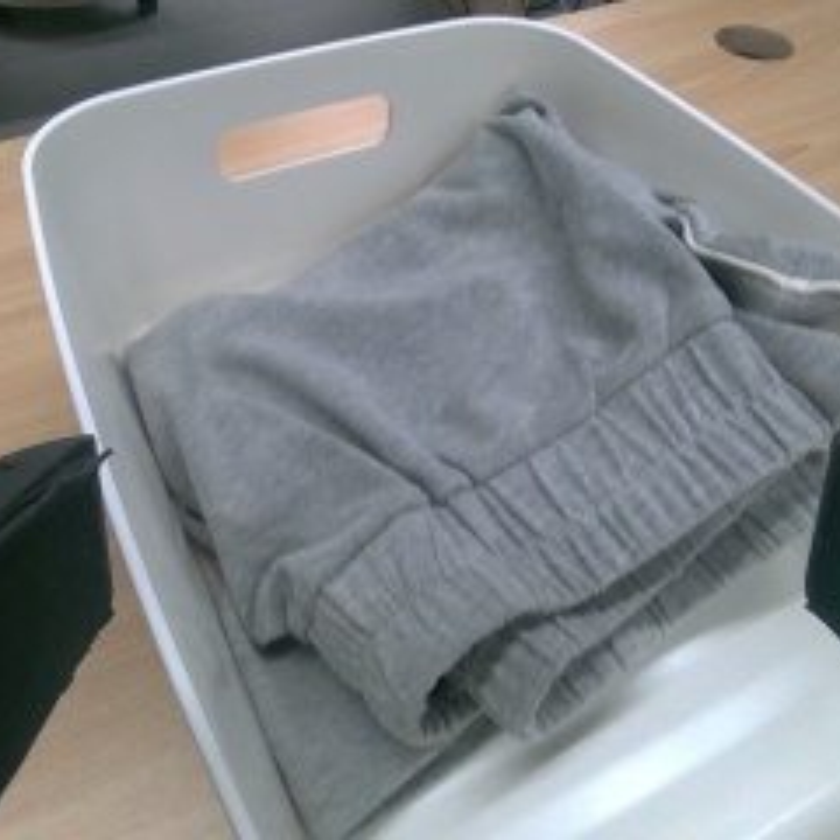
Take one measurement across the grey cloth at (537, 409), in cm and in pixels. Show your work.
Physical size ~ 16.2 cm
Opposite edges: (229, 603), (720, 294)
Apparent size = sqrt((720 - 229)**2 + (603 - 294)**2) = 580 px
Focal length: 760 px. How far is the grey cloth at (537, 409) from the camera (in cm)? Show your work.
Depth = focal length * physical size / apparent size = 760 * 16.2 / 580 = 21.2 cm
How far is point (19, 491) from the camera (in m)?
0.076
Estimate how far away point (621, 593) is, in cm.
19.6
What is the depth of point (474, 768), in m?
0.208
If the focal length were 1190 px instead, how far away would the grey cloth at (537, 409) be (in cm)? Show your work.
Depth = focal length * physical size / apparent size = 1190 * 16.2 / 580 = 33.2 cm
